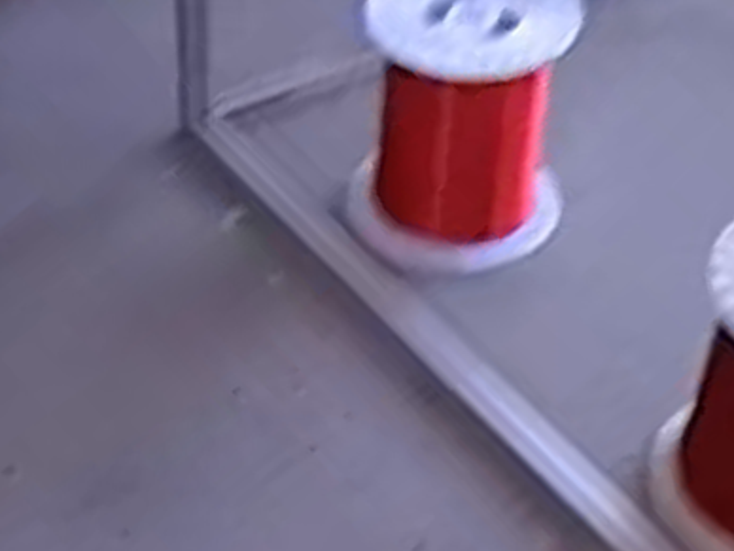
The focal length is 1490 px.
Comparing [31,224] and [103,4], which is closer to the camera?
[31,224]

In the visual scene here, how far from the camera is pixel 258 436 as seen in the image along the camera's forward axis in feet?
4.258

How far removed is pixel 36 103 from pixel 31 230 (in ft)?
0.667

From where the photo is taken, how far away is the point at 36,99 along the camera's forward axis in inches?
64.13

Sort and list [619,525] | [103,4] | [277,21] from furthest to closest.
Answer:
[277,21] → [103,4] → [619,525]

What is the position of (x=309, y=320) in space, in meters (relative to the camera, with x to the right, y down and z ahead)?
(-0.055, 0.043, 1.409)

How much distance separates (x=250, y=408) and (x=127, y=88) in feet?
1.590

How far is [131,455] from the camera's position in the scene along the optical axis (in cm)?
126.9

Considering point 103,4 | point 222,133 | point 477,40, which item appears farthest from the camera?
point 103,4

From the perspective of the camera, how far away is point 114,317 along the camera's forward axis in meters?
1.394

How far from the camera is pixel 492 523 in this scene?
123.6cm

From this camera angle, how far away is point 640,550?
1.182 meters

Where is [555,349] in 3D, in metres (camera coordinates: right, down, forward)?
(0.205, 0.081, 1.660)

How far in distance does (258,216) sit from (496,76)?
11.89 inches

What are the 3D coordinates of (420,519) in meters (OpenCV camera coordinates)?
(0.044, 0.201, 1.232)

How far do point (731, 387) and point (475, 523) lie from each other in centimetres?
22.9

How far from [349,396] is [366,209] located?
0.227 metres

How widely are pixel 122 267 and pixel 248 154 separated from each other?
0.647ft

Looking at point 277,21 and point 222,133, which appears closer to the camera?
point 222,133

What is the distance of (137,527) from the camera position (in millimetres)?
1217

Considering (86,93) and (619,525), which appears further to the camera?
(86,93)

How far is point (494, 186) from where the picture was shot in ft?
4.777

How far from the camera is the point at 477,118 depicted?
1.413 meters
